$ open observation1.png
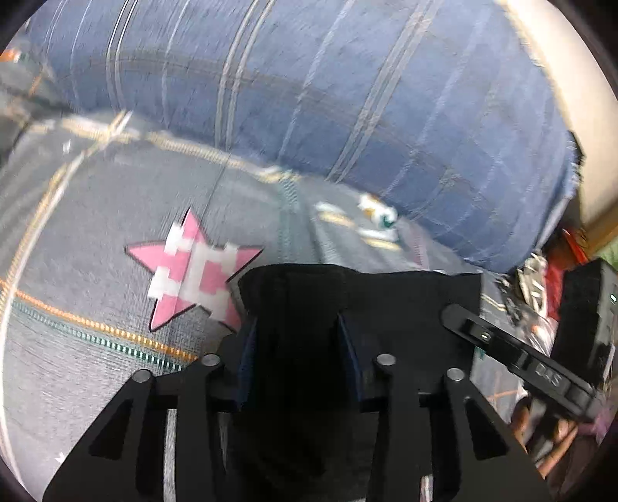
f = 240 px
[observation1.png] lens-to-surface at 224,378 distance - 6.8 centimetres
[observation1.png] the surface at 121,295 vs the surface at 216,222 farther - the surface at 216,222
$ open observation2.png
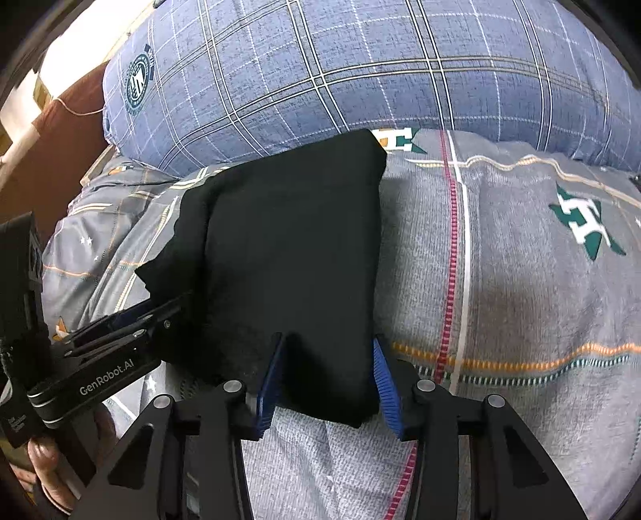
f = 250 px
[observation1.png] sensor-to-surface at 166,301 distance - 13.9 centimetres
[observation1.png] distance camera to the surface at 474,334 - 11.6 centimetres
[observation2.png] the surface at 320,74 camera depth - 25.1 centimetres
